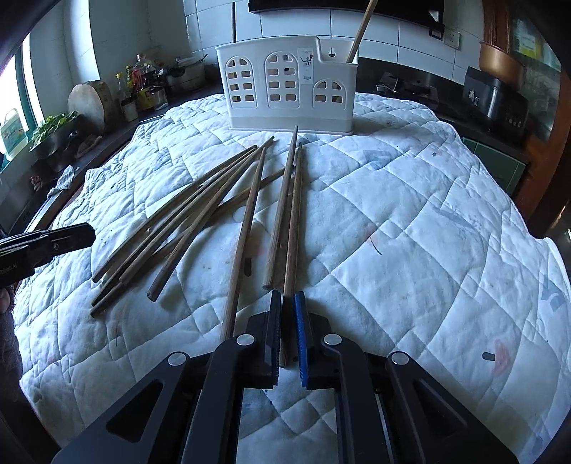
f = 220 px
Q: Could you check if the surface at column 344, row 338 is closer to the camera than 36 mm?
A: nope
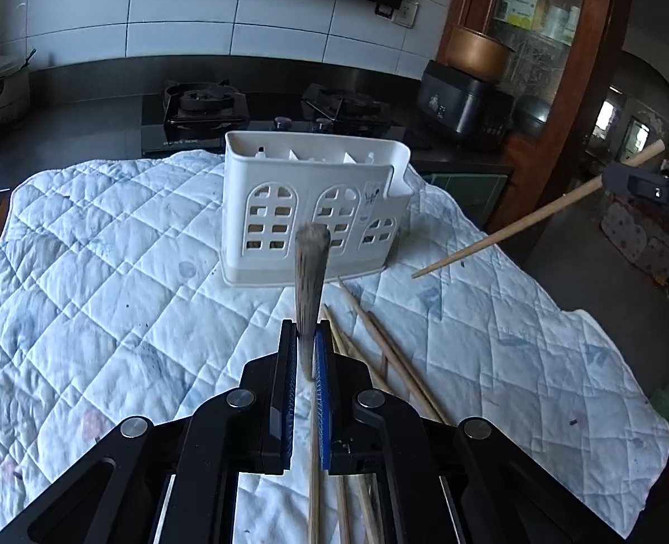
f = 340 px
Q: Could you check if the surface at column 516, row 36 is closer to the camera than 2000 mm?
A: yep
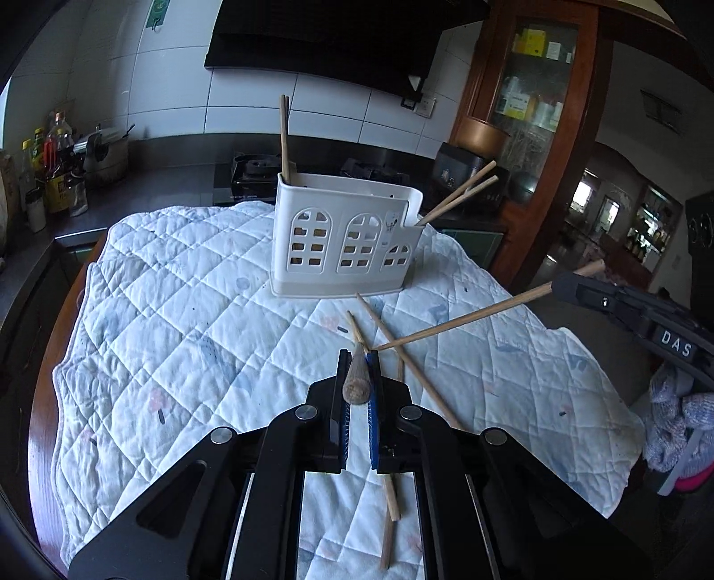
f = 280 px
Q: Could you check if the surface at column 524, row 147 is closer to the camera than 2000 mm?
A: yep
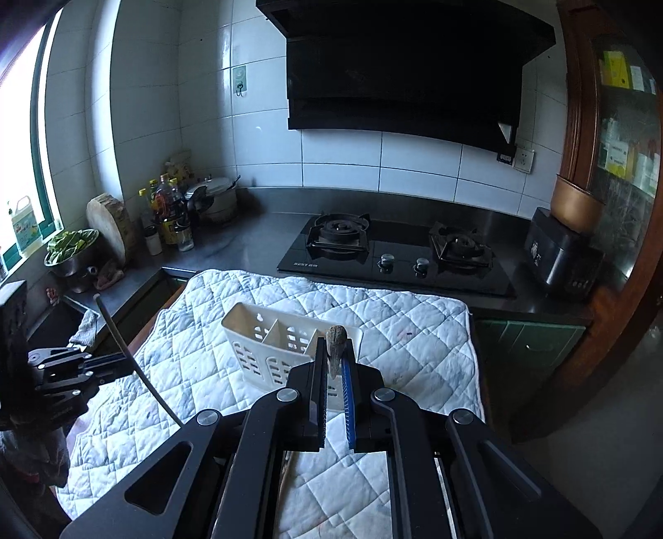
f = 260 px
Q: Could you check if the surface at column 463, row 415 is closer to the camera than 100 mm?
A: yep
